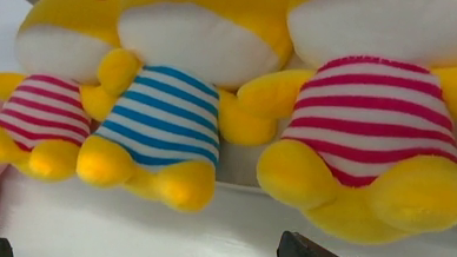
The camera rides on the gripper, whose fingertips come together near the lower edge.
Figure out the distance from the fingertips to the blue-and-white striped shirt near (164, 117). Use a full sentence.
The distance separating the blue-and-white striped shirt near (164, 117) from the fingertips is 15.9 cm.
